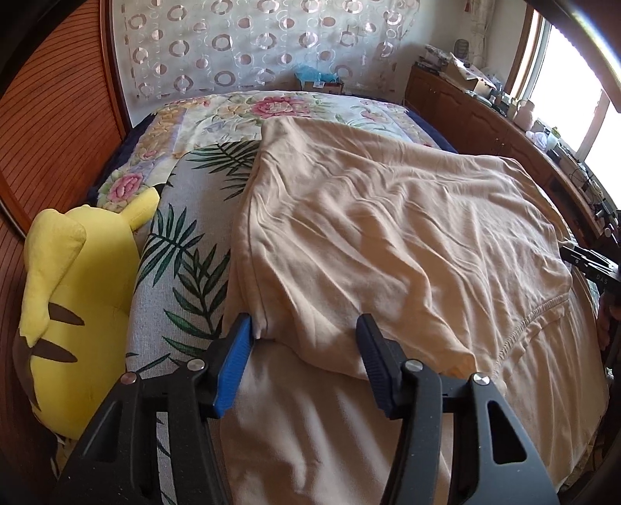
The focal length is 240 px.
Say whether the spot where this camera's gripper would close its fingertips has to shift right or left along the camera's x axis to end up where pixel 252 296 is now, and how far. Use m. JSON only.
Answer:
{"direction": "left", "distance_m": 0.025}

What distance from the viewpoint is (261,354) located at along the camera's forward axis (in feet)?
0.35

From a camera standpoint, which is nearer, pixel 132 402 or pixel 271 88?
pixel 132 402

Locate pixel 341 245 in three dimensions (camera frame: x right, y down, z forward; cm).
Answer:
(2.1, -0.9, 13.8)

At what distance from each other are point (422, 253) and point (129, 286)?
1.266 ft

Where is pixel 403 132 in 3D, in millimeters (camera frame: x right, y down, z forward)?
(433, -559, 870)

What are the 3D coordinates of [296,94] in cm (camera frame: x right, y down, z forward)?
(-4.0, -82.2, 98.3)

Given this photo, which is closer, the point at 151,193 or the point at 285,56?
the point at 151,193

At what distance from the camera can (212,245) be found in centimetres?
14.9

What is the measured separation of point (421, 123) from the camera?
3.303ft

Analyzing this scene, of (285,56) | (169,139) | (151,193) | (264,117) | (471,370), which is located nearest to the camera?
(471,370)

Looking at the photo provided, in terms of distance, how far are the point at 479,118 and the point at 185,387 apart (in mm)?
1742

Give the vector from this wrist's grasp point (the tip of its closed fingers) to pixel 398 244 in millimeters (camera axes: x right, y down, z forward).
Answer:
(60, -45, 13)

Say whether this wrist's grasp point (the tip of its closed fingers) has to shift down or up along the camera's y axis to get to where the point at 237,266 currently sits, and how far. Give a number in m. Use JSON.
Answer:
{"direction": "up", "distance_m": 0.032}

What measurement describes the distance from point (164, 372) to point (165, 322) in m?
0.03

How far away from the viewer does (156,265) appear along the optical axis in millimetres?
136

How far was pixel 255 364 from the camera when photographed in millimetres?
104

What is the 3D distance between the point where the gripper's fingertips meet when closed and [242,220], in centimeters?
6.8

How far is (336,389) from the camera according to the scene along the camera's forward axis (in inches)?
3.98

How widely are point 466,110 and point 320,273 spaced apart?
1736 millimetres

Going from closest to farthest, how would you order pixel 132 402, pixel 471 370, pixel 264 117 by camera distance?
pixel 132 402 → pixel 471 370 → pixel 264 117

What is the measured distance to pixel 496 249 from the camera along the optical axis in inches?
6.30

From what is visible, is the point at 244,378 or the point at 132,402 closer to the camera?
the point at 132,402

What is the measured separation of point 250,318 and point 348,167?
0.451ft

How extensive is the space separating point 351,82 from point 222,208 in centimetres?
192.1

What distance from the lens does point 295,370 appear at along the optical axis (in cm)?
10.5

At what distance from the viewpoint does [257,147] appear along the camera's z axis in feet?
0.70
